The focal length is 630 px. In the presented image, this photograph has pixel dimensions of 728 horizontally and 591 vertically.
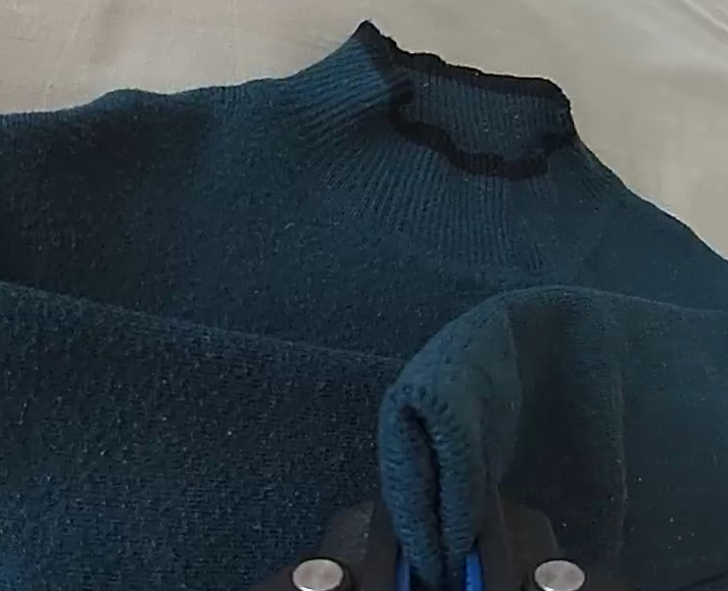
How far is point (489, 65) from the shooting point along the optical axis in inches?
10.45

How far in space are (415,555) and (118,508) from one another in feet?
0.262

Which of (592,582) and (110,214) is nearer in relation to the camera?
(592,582)

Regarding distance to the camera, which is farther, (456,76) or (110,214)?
(456,76)

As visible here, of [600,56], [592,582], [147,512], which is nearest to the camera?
[592,582]

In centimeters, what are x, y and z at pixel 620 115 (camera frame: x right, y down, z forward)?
(14.1, -10.0, 31.6)

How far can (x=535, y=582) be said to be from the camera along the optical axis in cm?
7.6

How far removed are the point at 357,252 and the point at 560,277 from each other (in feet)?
0.308

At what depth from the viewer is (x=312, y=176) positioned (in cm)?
19.7

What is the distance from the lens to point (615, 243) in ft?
0.893

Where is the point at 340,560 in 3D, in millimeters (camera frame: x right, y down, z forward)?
(-4, 38, 83)

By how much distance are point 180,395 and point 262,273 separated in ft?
0.151

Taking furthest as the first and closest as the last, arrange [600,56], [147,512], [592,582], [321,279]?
[600,56], [321,279], [147,512], [592,582]

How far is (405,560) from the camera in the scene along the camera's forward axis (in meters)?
0.087

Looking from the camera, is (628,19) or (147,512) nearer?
(147,512)

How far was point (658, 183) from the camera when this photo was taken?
12.54 inches

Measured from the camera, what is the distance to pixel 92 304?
0.472 ft

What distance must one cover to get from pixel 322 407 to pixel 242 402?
22mm

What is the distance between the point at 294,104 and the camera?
19.5 centimetres

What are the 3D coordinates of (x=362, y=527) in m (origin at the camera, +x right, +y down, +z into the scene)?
(-0.001, 0.036, 0.094)

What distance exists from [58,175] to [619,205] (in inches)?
9.53

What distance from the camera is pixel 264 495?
0.497 ft
